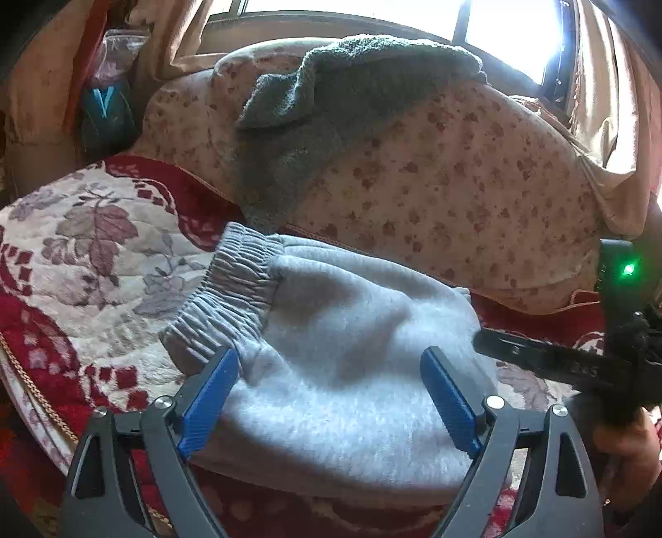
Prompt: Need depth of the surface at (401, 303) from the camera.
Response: Around 0.179 meters.

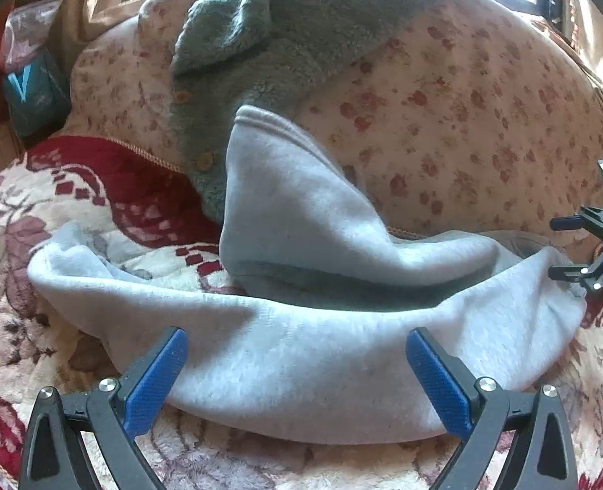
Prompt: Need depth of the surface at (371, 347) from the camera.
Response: Around 0.124 meters.

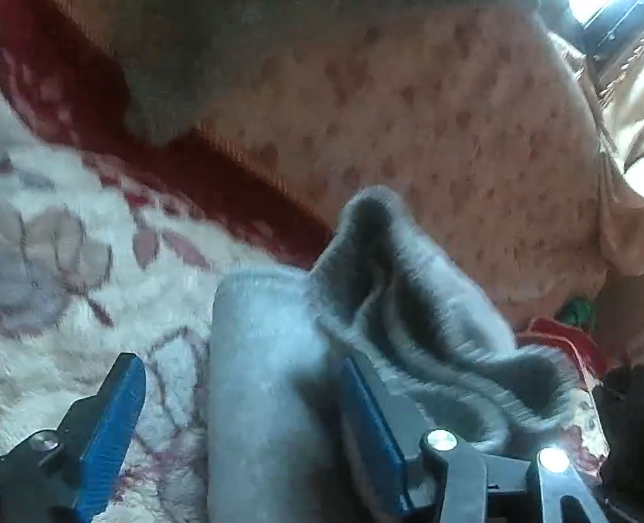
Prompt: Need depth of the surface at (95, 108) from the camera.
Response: Around 0.317 meters.

